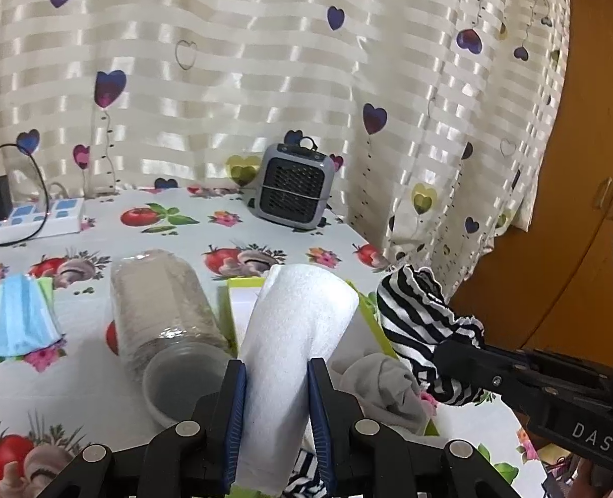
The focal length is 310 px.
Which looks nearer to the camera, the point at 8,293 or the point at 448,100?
the point at 8,293

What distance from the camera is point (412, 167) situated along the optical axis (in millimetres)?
598

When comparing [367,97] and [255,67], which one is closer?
[255,67]

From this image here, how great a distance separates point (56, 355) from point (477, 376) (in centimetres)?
33.2

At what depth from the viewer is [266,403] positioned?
10.0 centimetres

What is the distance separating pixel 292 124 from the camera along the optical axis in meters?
0.583

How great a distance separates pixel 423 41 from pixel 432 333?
22.75 inches

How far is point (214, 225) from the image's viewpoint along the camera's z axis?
48.0 cm

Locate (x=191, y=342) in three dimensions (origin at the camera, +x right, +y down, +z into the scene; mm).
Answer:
(-82, 66, 205)

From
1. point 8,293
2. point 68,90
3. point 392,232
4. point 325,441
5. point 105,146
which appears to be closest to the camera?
point 325,441

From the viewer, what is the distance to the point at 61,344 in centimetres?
21.9

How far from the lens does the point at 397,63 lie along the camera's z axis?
52.1 cm

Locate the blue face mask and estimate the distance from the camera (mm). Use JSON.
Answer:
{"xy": [21, 322], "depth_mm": 192}

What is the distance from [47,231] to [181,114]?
0.954 feet

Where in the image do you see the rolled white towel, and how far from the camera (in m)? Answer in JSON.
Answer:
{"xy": [299, 339], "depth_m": 0.116}

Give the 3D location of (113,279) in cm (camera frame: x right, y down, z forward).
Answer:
(-18.2, 2.5, 25.3)

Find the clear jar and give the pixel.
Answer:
[160, 322]

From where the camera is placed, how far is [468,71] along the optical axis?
567 millimetres

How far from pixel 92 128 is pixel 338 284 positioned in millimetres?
511

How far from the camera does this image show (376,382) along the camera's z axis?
0.740ft
